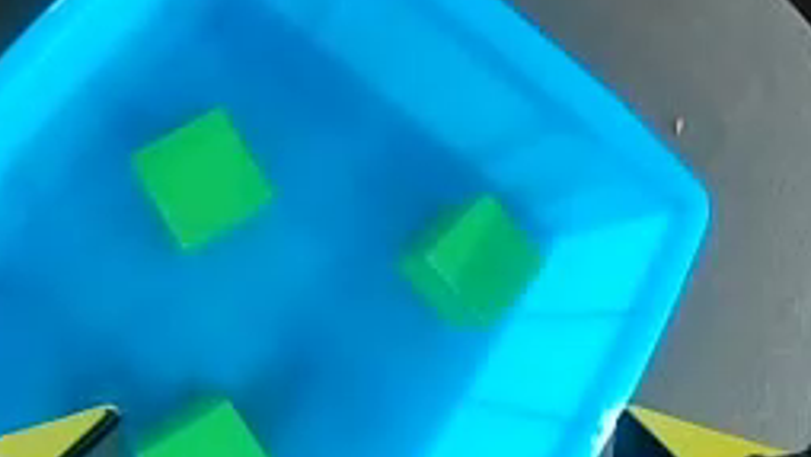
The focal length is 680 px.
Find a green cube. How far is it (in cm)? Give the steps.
Location: (205, 186)
Edge pixels: (175, 132), (231, 230)
Size in the image = √((231 - 175)² + (230 - 132)²) = 113 px
Actual size ≈ 3.0 cm
Depth = focal length × actual size / size in the image = 680 × 3.0 / 113 = 18.1 cm
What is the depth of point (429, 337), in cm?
21.3
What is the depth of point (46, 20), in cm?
13.3
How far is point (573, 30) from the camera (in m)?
0.264
